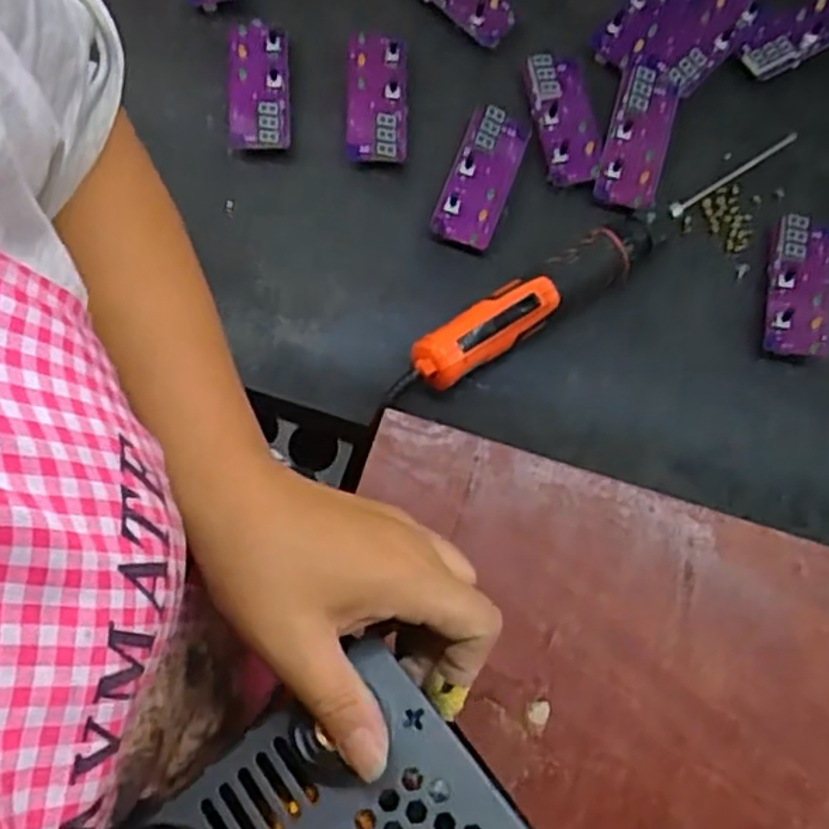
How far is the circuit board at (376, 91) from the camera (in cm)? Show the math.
Edge pixels: (378, 35), (375, 163)
Actual size across the view ≈ 10.1 cm
Size in the image = √((378 − 375)² + (163 − 35)²) = 128 px
Focal length ≈ 830 px
Depth = focal length × actual size ÷ size in the image = 830 × 10.1 ÷ 128 = 65.5 cm
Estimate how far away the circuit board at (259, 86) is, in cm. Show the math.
Edge pixels: (257, 20), (260, 151)
Actual size across the view ≈ 10.8 cm
Size in the image = √((260 − 257)² + (151 − 20)²) = 131 px
Depth = focal length × actual size ÷ size in the image = 830 × 10.8 ÷ 131 = 68.4 cm
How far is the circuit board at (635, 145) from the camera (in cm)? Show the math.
Edge pixels: (654, 68), (619, 207)
Actual size across the view ≈ 11.3 cm
Size in the image = √((654 − 619)² + (207 − 68)²) = 143 px
Depth = focal length × actual size ÷ size in the image = 830 × 11.3 ÷ 143 = 65.6 cm
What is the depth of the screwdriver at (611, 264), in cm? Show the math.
Edge pixels: (385, 394), (795, 137)
Actual size across the view ≈ 36.3 cm
Size in the image = √((795 − 385)² + (394 − 137)²) = 484 px
Depth = focal length × actual size ÷ size in the image = 830 × 36.3 ÷ 484 = 62.2 cm
